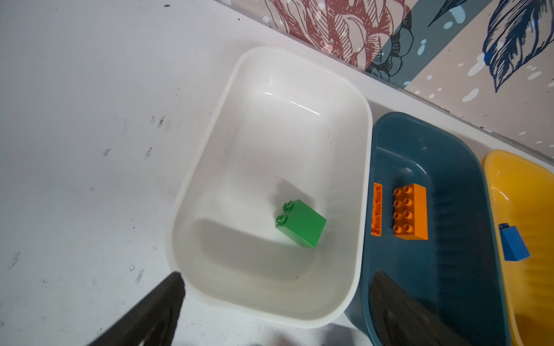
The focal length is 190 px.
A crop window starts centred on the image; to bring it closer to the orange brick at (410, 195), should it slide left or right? right
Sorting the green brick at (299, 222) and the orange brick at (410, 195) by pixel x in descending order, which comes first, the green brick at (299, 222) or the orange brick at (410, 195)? the orange brick
